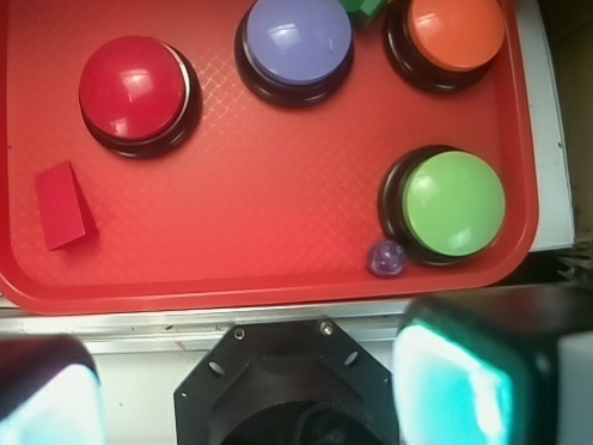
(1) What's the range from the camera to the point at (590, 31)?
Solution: 299 mm
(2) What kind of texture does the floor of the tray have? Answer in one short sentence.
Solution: It has a fine, criss-cross woven-looking texture.
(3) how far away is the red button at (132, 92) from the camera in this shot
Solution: 243 mm
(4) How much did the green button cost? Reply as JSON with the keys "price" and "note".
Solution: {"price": null, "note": "The photo doesn't show what the green button cost, so I can't tell."}
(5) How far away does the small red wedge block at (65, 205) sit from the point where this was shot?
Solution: 257 mm
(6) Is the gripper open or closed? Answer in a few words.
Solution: It looks open.
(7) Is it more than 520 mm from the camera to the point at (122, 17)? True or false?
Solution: false
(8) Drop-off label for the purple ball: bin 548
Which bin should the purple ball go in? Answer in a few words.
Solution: Bin 548.
